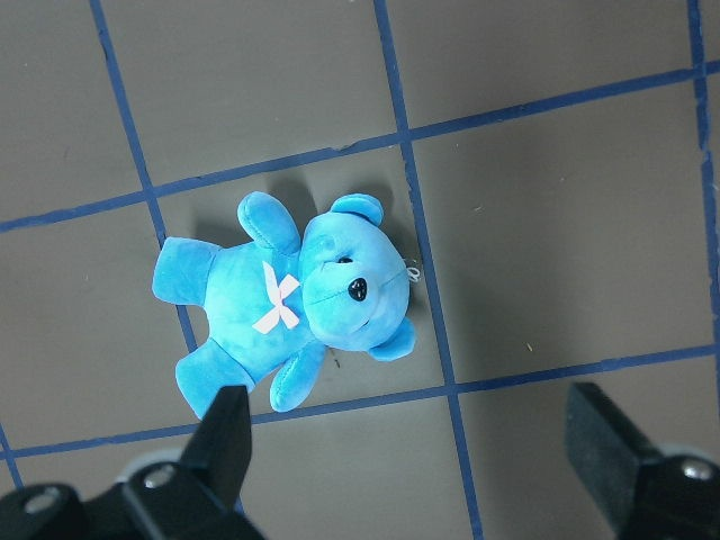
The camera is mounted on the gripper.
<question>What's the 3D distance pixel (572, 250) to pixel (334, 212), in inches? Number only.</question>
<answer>8.1</answer>
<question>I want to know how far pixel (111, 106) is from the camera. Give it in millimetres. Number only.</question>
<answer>468</answer>
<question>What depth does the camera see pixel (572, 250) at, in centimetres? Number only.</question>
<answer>44.7</answer>
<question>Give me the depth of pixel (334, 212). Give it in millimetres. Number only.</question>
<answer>434</answer>
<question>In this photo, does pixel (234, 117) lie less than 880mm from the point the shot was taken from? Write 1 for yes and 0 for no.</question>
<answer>1</answer>
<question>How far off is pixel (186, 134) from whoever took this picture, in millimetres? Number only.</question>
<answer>464</answer>
